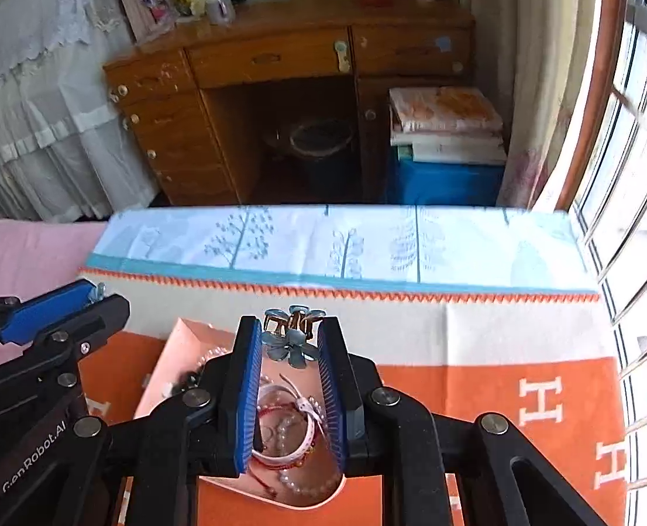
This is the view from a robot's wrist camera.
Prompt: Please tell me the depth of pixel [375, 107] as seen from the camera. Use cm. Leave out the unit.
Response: 99.7

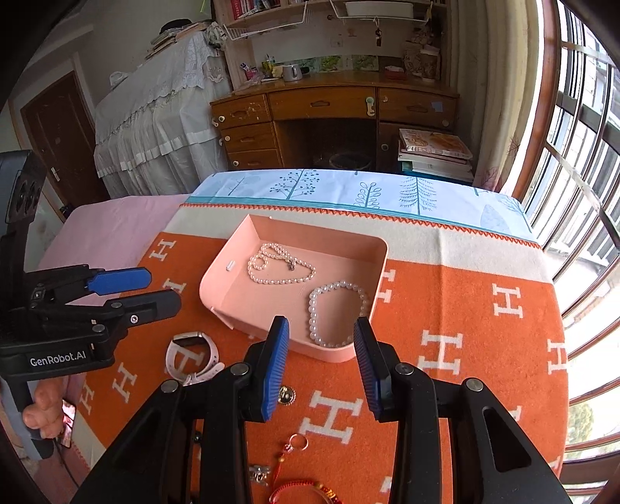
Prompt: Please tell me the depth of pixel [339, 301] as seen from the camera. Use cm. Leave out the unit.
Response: 25.2

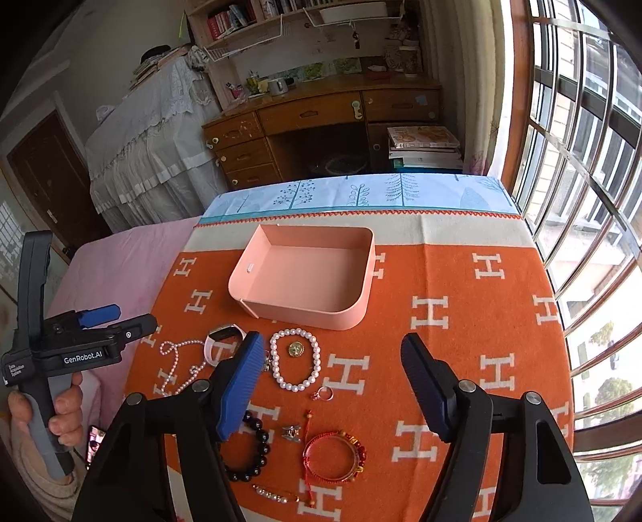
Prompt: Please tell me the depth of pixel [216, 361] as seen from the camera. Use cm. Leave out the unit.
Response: 29.5

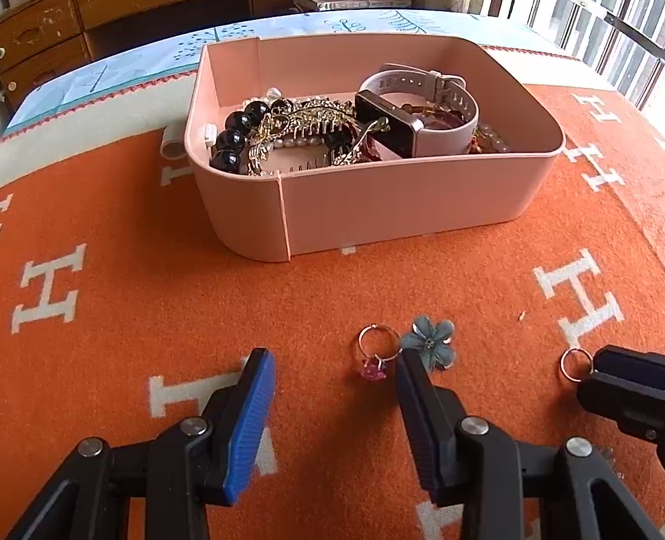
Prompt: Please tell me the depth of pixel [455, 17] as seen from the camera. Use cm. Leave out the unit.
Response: 35.9

